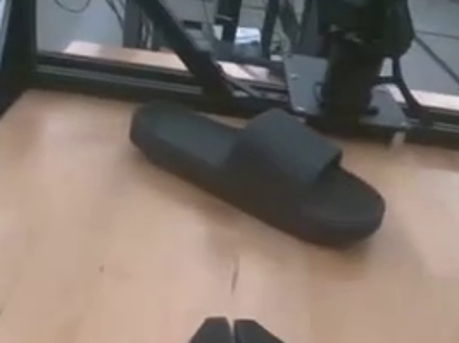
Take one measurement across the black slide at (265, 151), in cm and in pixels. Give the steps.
True size ~ 8.7 cm
Opposite edges: (237, 207), (286, 114)
Apparent size = sqrt((286 - 237)**2 + (207 - 114)**2) = 105 px
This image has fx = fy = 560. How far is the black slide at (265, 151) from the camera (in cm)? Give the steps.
Distance from the camera = focal length * true size / apparent size = 560 * 8.7 / 105 = 46.4 cm
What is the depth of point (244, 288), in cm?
37.7
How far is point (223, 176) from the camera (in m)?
0.454
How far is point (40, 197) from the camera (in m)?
0.442
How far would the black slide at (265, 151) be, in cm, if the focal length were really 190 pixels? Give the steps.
Distance from the camera = focal length * true size / apparent size = 190 * 8.7 / 105 = 15.7 cm
